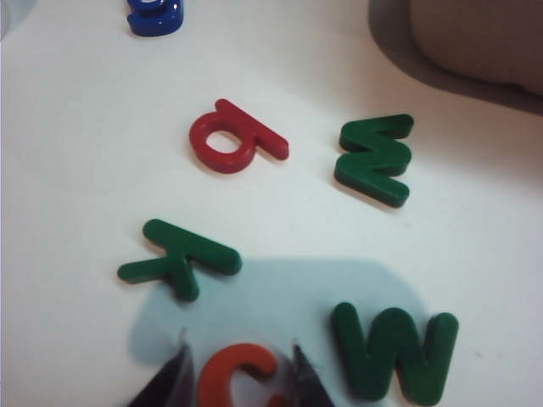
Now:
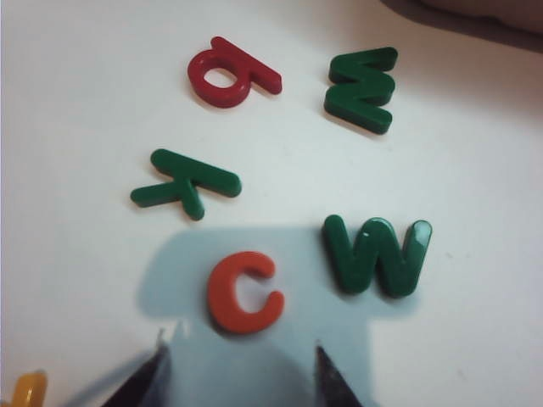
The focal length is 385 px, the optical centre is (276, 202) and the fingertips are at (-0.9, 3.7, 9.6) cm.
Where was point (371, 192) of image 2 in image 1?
[387, 275]
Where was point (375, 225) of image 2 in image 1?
[393, 318]
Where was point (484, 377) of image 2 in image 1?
out of view
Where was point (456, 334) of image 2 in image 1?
out of view
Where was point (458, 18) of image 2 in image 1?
[478, 84]
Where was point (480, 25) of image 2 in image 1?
[502, 92]
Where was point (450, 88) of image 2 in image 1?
[472, 159]
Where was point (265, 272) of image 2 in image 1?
[266, 370]
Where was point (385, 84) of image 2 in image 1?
[400, 154]
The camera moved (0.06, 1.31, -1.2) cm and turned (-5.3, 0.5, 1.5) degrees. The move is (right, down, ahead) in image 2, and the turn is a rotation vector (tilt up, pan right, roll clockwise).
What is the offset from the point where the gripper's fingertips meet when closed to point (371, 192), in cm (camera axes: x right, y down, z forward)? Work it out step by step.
Same point in image 1: (387, 275)
Lens distortion: small
Corrected for the turn = (387, 275) rotated by (5.3, -0.5, -1.5) degrees = (383, 236)
Shift in y = 236 - 192 = 44 px
Pixels from centre = 236 - 202 = 34 px
Depth = (focal length * move down - pixels from centre * move ahead) / shift = (385 * 1.31 - 34 * (-1.2)) / 44 = (504.35 - (-40.8)) / 44 = 545.15 / 44 = 12.4 cm
Right of the camera = (x - centre x) * depth / focal length = (371 - 276) * 12.4 / 385 = 3.1 cm
Down from the camera = (y - centre y) * depth / focal length = (192 - 202) * 12.4 / 385 = -0.3 cm
From the fingertips = (right, down, depth) - fingertips = (3.1, -0.3, 12.4) - (-0.9, 3.7, 9.6) = (4.0, -4.0, 2.8) cm
If I closed now, would that point be between the fingertips? no
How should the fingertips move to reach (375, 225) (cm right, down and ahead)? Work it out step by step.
Same point in image 1: (393, 318)
Lens distortion: small
Corrected for the turn = (393, 318) rotated by (5.3, -0.5, -1.5) degrees = (389, 277)
Shift in y = 277 - 225 = 52 px
Pixels from centre = 277 - 202 = 75 px
Depth = (focal length * move down - pixels from centre * move ahead) / shift = (385 * 1.31 - 75 * (-1.2)) / 52 = (504.35 - (-90)) / 52 = 594.35 / 52 = 11.4 cm
Right of the camera = (x - centre x) * depth / focal length = (375 - 276) * 11.4 / 385 = 2.9 cm
Down from the camera = (y - centre y) * depth / focal length = (225 - 202) * 11.4 / 385 = 0.7 cm
From the fingertips = (right, down, depth) - fingertips = (2.9, 0.7, 11.4) - (-0.9, 3.7, 9.6) = (3.8, -3.0, 1.8) cm
If I closed now, would that point be between the fingertips? no
